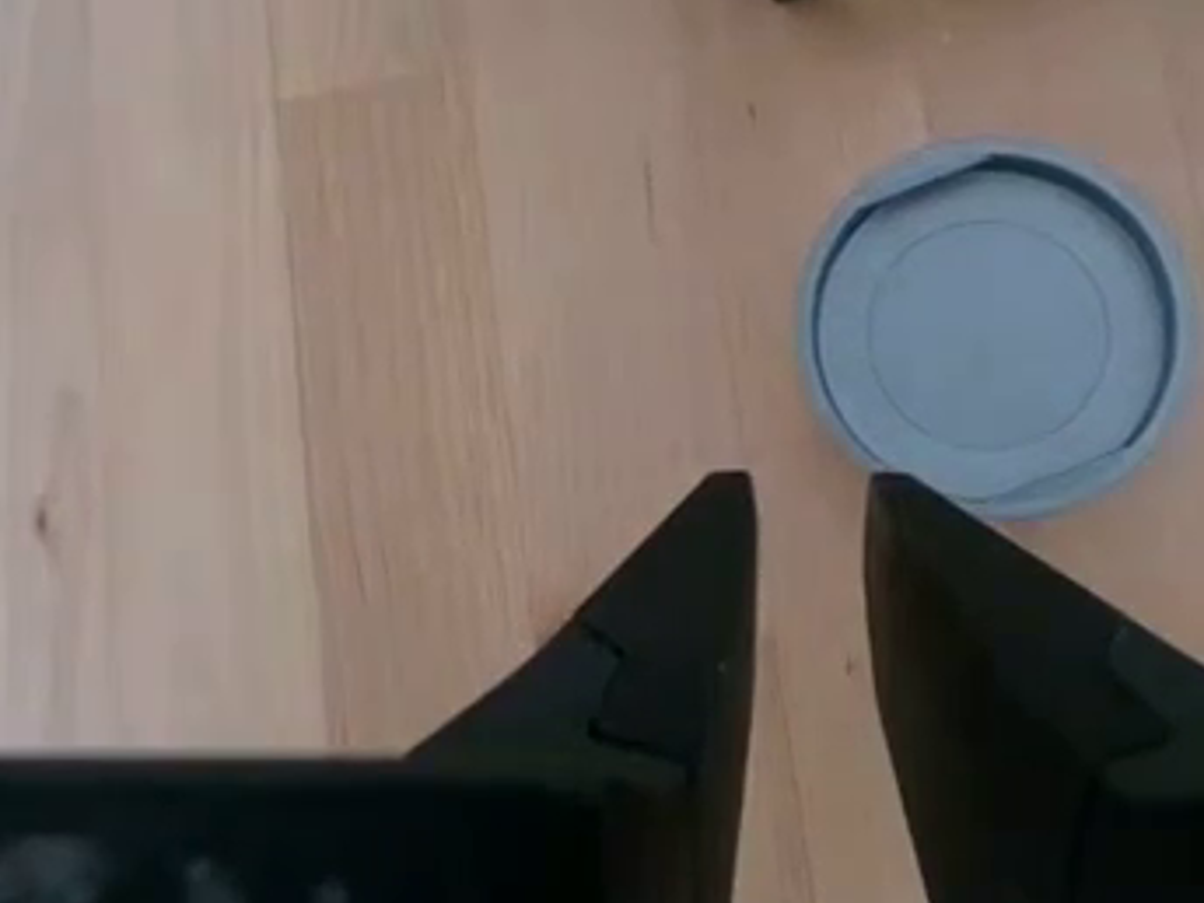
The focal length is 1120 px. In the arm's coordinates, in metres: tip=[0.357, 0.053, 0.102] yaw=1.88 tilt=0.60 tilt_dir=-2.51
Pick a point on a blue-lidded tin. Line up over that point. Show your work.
Blue-lidded tin: at (999, 306)
Spot straight below the gripper: (887, 553)
Offset right in the picture ≈ 0.022 m
Offset up in the picture ≈ 0.039 m
Picture right, in the arm's axes = (cos(yaw), sin(yaw)) = (cos(1.88), sin(1.88)) = (-0.304, 0.953)
Picture up, in the arm's axes = (-sin(yaw), cos(yaw)) = (-0.953, -0.304)
Move = offset right * picture right + offset up * picture up = 0.022 * (-0.304, 0.953) + 0.039 * (-0.953, -0.304) = (-0.044, 0.009) m
New position = tip + move = (0.357, 0.053) + (-0.044, 0.009) = (0.313, 0.062) m
Length of the move = sqrt((-0.044)^2 + 0.009^2) = 0.045 m
Already lined up (within 0.02 m)? 0.045 >= 0.02, so no
